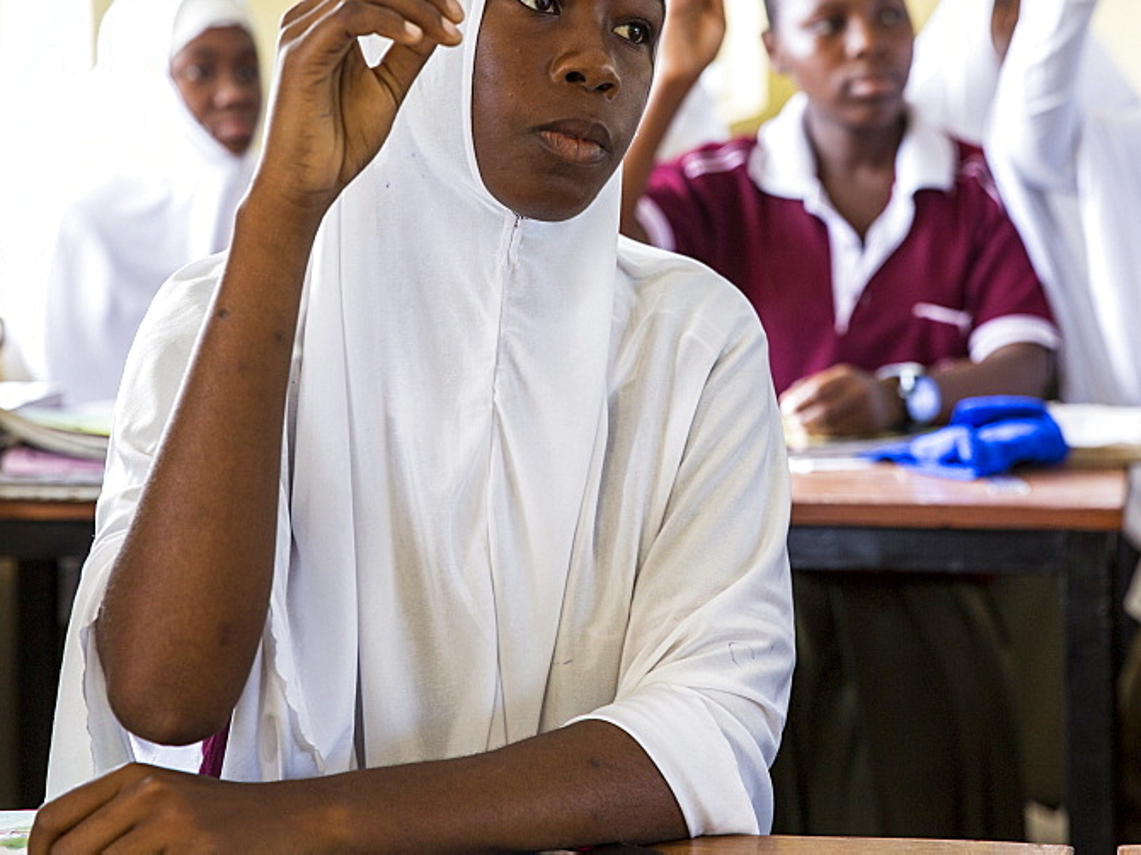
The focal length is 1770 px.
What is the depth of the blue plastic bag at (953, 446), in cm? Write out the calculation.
Opposite edges: (861, 457), (1058, 424)
Actual span ≈ 26.2 cm
Apparent span = √((1058 - 861)² + (457 - 424)²) = 200 px
Distance = focal length × actual span / apparent span = 1770 × 26.2 / 200 = 231.9 cm
